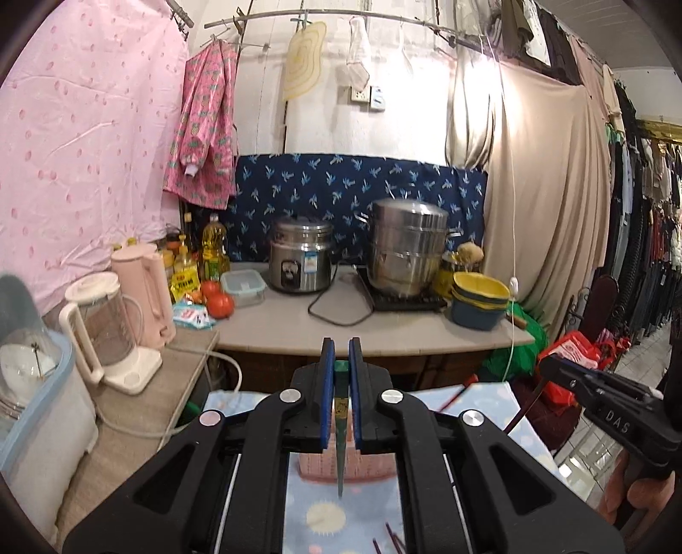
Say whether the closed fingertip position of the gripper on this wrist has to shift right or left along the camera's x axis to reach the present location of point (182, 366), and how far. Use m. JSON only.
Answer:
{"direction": "left", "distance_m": 0.364}

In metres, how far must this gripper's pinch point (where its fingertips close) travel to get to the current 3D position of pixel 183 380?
0.51

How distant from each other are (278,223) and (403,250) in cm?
44.0

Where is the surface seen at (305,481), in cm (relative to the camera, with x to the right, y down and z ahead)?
(-6.1, 35.3, 34.7)

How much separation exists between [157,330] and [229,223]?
731mm

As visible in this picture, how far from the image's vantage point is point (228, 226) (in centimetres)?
115.0

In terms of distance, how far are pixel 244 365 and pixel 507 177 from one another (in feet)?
4.28

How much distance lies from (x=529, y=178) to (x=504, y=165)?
0.15 meters

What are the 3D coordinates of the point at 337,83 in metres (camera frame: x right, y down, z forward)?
(-0.020, -0.925, 1.011)

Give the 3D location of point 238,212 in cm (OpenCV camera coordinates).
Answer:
(-47.3, -29.7, 111.6)

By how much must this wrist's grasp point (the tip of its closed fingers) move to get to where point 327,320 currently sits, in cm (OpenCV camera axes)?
(-4.4, 10.3, 68.5)

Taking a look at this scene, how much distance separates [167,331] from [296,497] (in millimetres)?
496

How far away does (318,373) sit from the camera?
0.09 metres

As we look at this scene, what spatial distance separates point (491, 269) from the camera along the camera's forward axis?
3.628 feet

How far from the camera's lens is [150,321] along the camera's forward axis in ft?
1.64

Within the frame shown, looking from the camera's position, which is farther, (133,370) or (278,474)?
(133,370)

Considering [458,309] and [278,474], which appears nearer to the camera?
[278,474]

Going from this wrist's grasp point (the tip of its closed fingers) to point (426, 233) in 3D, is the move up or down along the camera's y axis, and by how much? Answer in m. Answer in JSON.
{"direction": "up", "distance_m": 0.172}

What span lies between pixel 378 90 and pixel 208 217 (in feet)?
3.31

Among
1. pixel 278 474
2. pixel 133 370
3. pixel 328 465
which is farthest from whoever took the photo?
pixel 133 370

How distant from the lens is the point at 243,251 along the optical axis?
4.004 ft

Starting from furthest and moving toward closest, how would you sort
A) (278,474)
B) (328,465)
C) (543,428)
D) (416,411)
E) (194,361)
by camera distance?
1. (543,428)
2. (194,361)
3. (328,465)
4. (416,411)
5. (278,474)

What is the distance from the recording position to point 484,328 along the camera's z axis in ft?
2.63

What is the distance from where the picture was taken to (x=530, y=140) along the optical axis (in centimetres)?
85.7

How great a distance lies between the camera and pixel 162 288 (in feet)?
1.57

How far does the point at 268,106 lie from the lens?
3.357 ft

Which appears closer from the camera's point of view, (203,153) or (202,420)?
(202,420)
